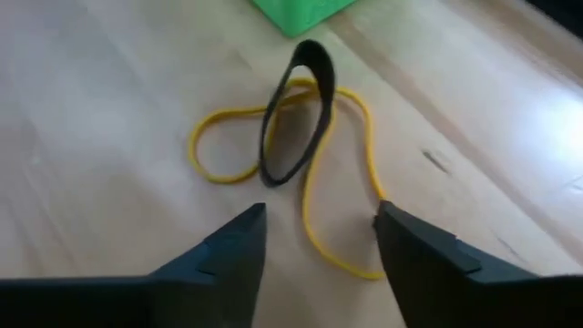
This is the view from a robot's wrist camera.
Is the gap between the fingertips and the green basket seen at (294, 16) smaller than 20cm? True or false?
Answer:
true
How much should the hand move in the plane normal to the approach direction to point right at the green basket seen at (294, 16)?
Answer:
1.2cm left and 7.1cm up
